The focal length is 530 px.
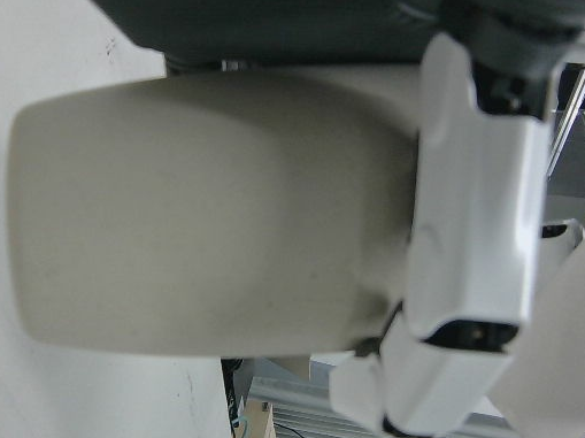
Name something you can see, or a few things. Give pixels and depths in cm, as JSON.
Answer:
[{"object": "beige cup", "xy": [212, 232], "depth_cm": 9.7}]

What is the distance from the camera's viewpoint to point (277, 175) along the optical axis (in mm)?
97

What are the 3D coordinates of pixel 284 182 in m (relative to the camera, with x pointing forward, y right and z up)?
(0.097, -0.001, 0.007)

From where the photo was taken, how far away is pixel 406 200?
0.099 meters

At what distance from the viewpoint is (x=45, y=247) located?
9.9cm

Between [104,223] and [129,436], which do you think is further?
[129,436]

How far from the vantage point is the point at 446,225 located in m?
0.078

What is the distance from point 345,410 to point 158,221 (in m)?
0.057

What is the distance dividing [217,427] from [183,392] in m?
0.285

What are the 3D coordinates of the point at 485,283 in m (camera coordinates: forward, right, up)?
(0.077, 0.028, -0.009)

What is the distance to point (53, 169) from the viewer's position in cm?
10.1

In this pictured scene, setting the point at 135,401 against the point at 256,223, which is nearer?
the point at 256,223

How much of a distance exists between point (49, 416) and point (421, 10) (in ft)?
1.458

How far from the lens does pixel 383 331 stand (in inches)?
4.15

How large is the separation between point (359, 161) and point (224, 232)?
0.092ft

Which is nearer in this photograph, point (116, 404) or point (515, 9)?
point (515, 9)

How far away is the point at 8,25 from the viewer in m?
0.318

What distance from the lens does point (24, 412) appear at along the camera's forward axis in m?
0.386
